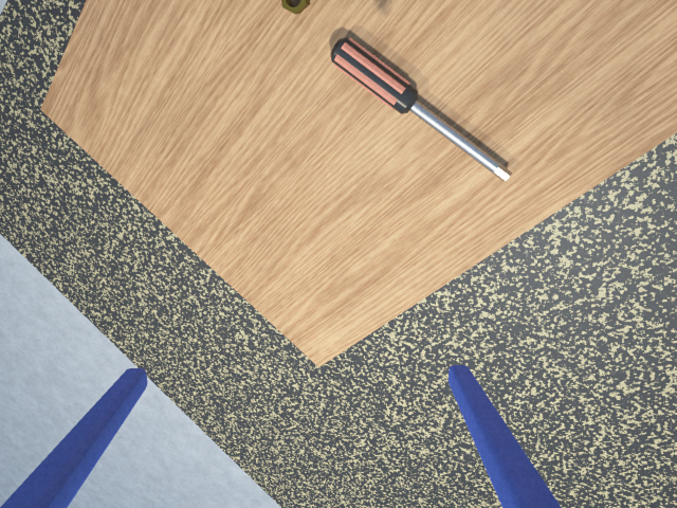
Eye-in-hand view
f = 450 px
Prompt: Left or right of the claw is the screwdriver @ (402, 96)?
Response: right

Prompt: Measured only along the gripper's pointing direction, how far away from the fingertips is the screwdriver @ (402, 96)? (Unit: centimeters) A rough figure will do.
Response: 18 centimeters

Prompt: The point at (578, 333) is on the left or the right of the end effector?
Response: right

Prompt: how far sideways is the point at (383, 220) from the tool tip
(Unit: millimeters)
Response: right: 50 millimeters

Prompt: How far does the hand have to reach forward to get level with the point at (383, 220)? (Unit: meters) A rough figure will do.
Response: 0.22 meters

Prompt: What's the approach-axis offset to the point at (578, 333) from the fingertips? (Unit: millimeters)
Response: 192 millimeters

